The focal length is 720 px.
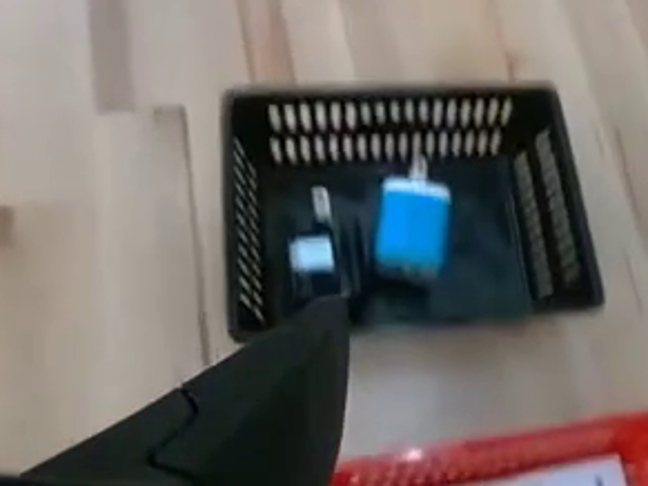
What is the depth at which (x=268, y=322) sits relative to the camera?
13.35 inches

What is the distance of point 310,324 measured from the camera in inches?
3.82

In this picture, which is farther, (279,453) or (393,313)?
(393,313)

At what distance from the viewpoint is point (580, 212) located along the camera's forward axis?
12.29 inches

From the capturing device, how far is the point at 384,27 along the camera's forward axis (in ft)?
1.37

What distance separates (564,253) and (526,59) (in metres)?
0.15

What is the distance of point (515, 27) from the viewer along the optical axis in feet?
1.39

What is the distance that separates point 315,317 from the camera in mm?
99

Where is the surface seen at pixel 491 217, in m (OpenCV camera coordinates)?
(0.089, -0.013, 0.373)

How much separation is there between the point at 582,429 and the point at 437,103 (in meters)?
0.16

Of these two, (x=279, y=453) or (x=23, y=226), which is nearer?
(x=279, y=453)

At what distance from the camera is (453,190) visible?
0.38 m

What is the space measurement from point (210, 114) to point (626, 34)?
0.26 metres

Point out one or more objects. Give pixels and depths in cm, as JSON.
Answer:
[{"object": "blue cube", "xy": [413, 226], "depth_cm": 32.4}]

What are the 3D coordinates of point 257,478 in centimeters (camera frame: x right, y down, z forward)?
(-0.6, 2.2, 7.2)

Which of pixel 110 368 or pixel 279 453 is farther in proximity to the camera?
pixel 110 368

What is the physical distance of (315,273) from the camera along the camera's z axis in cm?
32.5

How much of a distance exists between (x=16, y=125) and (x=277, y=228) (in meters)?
0.14
